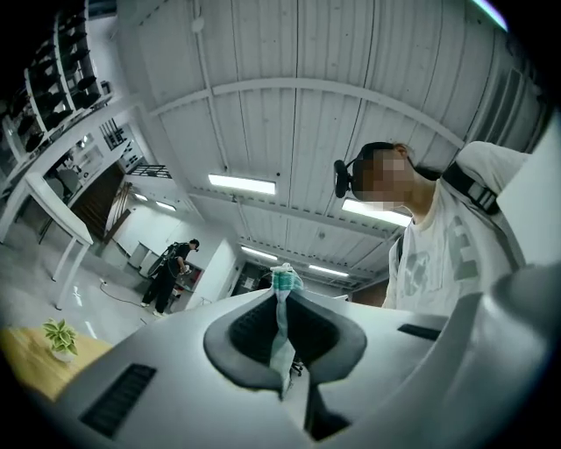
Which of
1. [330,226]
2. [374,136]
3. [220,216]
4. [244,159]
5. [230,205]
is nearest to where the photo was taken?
[374,136]

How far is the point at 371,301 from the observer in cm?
362.7

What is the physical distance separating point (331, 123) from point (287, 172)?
99.5 centimetres

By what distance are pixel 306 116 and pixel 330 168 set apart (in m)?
0.813

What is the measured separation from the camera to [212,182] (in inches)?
84.42

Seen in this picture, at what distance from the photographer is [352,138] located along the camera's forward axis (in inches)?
54.16

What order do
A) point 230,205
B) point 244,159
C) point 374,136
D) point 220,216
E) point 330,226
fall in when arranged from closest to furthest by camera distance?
point 374,136, point 244,159, point 330,226, point 230,205, point 220,216

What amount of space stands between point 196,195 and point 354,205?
3.444 metres

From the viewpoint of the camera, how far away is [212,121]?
166.5 centimetres

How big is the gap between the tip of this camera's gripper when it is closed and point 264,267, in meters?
5.700

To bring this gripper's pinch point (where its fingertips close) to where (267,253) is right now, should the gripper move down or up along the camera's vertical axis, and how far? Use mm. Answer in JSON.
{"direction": "down", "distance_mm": 877}

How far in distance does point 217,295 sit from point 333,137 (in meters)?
5.094

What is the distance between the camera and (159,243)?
3.368 metres

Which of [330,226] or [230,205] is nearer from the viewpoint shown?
[330,226]

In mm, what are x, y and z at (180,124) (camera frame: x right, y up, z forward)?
(-1838, 1863, 1778)

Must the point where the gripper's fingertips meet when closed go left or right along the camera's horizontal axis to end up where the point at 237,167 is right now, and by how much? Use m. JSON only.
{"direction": "left", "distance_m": 0.764}

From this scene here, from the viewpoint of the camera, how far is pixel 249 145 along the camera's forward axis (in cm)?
188.8

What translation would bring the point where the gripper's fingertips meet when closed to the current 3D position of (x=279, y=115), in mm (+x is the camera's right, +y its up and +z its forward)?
(-1, 1471, 1321)

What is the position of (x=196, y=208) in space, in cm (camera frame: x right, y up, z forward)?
(-238.2, 47.4, 349.1)

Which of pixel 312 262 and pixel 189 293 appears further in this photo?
pixel 312 262

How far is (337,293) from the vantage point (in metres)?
4.688

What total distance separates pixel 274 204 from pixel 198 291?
2.956 metres

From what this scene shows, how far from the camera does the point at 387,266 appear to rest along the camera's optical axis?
330.1 centimetres

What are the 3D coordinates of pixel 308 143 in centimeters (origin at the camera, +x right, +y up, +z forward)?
(40.5, 111.7, 163.3)

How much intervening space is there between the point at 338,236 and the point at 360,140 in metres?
2.134

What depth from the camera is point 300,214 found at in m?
2.677

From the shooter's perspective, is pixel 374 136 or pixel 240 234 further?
pixel 240 234
